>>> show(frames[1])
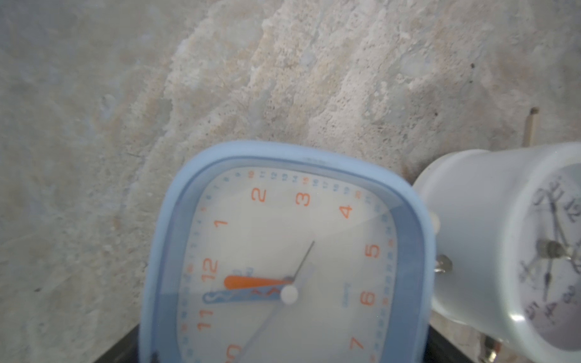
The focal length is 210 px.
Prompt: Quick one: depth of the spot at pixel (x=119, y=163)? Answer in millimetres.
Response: 95 mm

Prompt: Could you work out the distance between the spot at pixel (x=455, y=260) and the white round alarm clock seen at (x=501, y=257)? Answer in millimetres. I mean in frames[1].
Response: 14 mm

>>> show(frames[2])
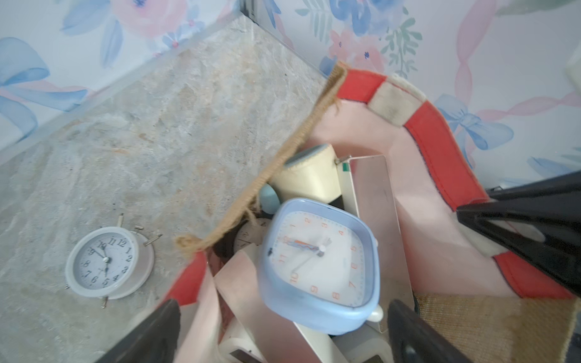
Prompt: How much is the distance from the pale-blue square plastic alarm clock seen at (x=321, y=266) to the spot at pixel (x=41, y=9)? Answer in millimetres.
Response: 496 mm

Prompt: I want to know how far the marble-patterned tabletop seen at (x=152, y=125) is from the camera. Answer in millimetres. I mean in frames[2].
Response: 391 mm

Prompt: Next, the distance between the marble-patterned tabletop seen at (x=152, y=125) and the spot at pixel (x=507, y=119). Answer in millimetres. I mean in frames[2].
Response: 639 mm

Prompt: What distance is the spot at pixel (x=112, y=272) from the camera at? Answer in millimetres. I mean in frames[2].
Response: 269 mm

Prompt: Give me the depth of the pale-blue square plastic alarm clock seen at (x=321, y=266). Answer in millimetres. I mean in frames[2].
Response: 167 mm

